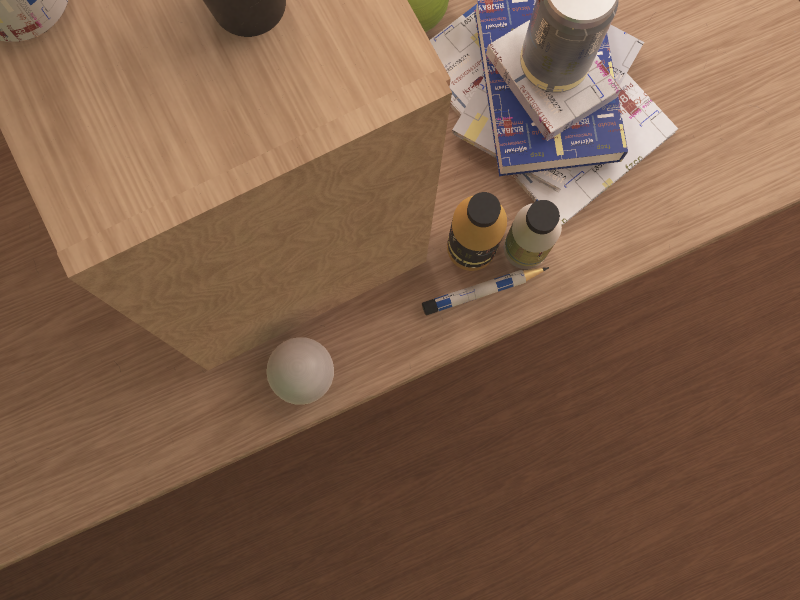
Looking at this photo, what's the depth of the marker at pixel column 479, row 290? 102.7cm.
What depth does the camera see the bottle at pixel column 533, row 234 at? 94.3cm.
Could you estimate how far the ball at pixel column 300, row 371 is from the camera? 95.7cm.
Could you estimate how much farther pixel column 560, row 197 is from the camera than pixel column 277, row 290? 19.9cm.
Which lies at a shorter distance from the camera: pixel column 444, row 45 or pixel column 621, row 556? Pixel column 444, row 45.
Any idea how far the bottle at pixel column 533, row 234 is from the ball at pixel column 300, row 371? 25.8cm.
Between pixel column 525, row 227 and pixel column 269, row 50, what's closest to the camera? Pixel column 269, row 50.
What depth would a depth sensor at the camera report for pixel column 748, row 302? 180.1cm.
